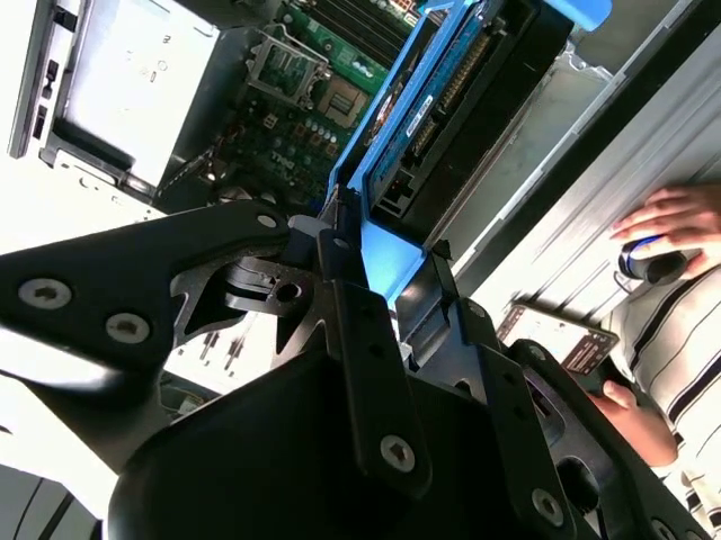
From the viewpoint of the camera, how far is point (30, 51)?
28.6cm

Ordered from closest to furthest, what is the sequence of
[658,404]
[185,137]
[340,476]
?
[340,476] → [185,137] → [658,404]

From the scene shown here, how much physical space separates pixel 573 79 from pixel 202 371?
0.59m

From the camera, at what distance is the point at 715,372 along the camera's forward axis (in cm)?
60.9

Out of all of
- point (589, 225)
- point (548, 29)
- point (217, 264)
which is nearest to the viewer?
point (217, 264)

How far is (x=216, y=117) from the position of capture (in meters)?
0.41

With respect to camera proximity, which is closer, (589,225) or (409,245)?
(409,245)

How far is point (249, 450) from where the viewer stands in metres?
0.06

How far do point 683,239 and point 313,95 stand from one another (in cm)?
40.8

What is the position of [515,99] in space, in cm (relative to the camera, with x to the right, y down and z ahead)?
(4.8, -5.2, 13.7)

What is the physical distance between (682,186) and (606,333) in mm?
209

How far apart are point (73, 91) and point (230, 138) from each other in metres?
0.16

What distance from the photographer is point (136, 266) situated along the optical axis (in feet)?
0.25

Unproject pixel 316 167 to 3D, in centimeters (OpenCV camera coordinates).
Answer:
(-4.6, -10.8, 47.6)

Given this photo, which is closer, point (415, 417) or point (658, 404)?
point (415, 417)

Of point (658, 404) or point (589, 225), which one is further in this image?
point (658, 404)

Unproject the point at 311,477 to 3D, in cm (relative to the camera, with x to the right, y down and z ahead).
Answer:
(-0.7, 3.0, 6.3)

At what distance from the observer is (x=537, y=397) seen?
0.366ft

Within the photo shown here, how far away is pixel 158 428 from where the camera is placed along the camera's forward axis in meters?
0.07

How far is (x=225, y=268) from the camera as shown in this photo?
3.97 inches

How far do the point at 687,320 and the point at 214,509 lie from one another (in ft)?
2.49

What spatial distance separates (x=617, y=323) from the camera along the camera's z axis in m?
0.61

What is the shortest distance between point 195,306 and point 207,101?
30.7 centimetres
